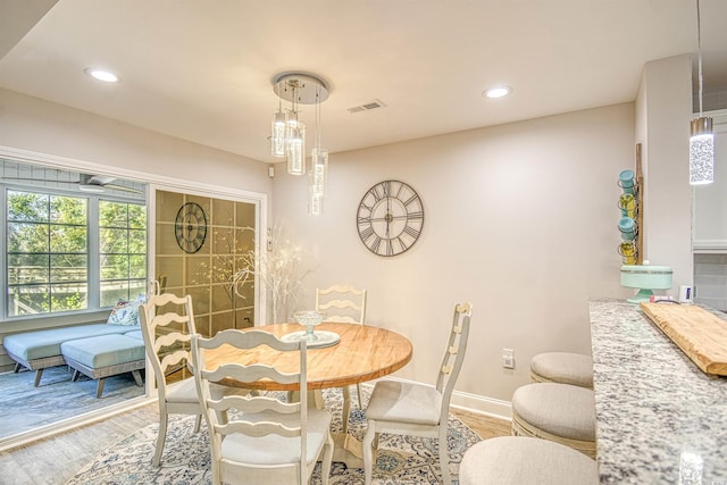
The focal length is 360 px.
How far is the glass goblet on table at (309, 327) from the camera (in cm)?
231.2
